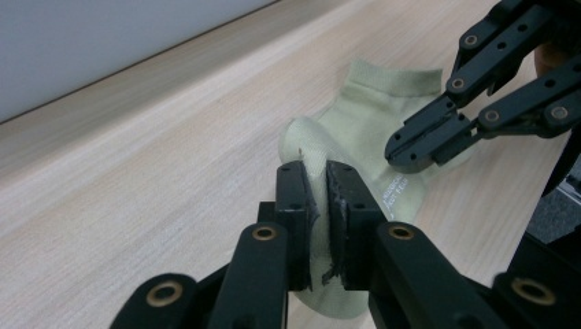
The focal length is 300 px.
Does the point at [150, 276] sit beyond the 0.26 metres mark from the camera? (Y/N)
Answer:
N
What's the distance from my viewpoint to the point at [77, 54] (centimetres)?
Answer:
about 14.7 centimetres
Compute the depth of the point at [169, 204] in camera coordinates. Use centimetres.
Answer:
about 15.0 centimetres
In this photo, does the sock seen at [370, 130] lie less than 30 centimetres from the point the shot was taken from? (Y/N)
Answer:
Y
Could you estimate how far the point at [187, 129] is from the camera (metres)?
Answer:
about 0.172 metres
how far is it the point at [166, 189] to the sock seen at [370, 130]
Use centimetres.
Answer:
about 12.5 centimetres
